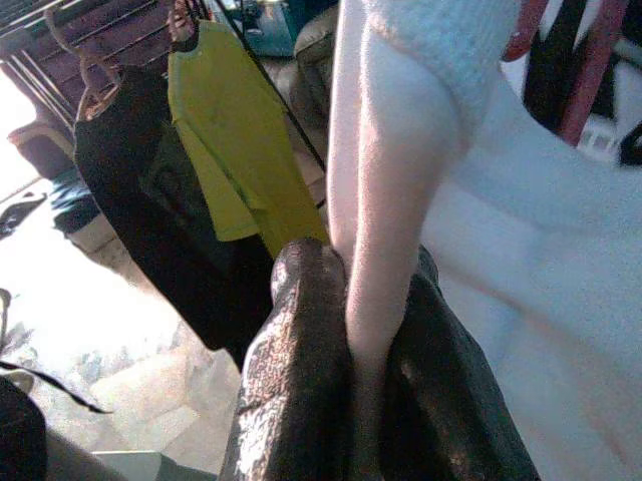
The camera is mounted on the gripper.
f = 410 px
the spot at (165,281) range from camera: 24.0in
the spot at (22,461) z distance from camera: 14.9in
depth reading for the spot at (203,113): 24.1in
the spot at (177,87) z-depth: 22.7in
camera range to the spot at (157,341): 46.5in
